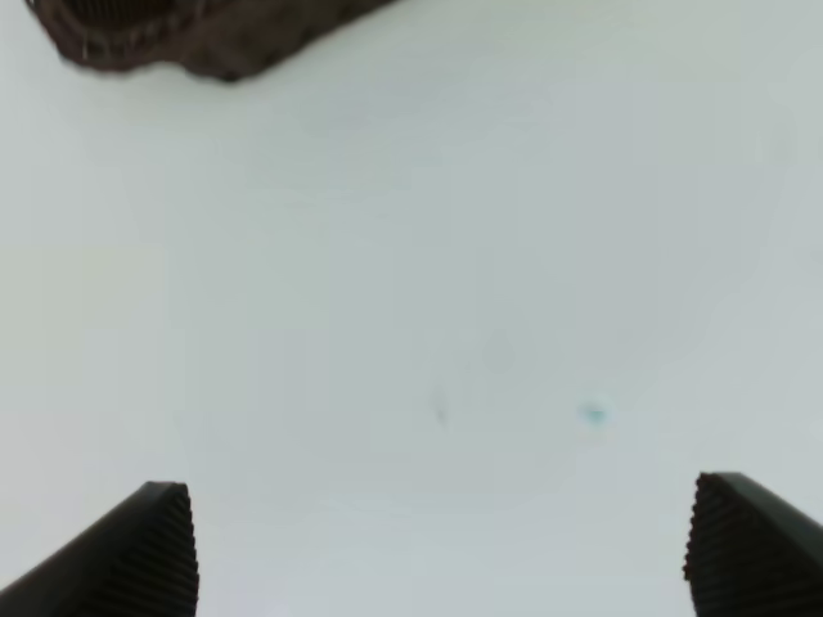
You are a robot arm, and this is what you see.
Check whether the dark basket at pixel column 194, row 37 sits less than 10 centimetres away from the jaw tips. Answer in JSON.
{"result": false}
